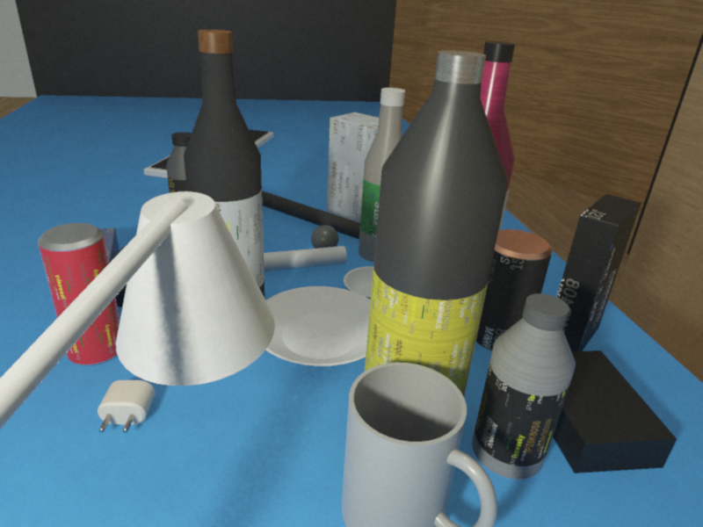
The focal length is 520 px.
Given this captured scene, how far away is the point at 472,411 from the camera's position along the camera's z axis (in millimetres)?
487

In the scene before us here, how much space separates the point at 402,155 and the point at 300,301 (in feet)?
1.012

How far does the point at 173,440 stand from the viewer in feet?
1.436

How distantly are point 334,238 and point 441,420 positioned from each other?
0.401m

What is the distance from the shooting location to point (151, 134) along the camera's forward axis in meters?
1.252

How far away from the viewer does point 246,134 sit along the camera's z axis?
51.1 centimetres

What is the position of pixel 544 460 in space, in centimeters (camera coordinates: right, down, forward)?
(16.0, 16.3, 43.1)

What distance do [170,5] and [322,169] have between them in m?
0.841

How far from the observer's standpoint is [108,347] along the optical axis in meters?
0.512

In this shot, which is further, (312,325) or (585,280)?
(312,325)

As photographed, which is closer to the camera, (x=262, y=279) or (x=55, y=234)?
(x=55, y=234)

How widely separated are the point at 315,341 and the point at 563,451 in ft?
0.858

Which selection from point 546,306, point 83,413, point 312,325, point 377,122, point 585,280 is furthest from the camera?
point 377,122

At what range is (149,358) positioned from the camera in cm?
30.0

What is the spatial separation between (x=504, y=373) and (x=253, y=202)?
0.296 meters

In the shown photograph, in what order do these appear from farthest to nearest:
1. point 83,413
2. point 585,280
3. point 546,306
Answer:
point 585,280 → point 83,413 → point 546,306

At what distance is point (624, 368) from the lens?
55.7cm

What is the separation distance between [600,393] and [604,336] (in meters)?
0.160

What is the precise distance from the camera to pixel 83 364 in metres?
0.508

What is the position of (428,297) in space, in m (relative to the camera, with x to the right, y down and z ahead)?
(0.054, 0.024, 0.363)

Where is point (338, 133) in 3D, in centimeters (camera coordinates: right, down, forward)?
(-2.0, -20.3, 81.1)

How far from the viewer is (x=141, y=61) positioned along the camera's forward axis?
1571 mm
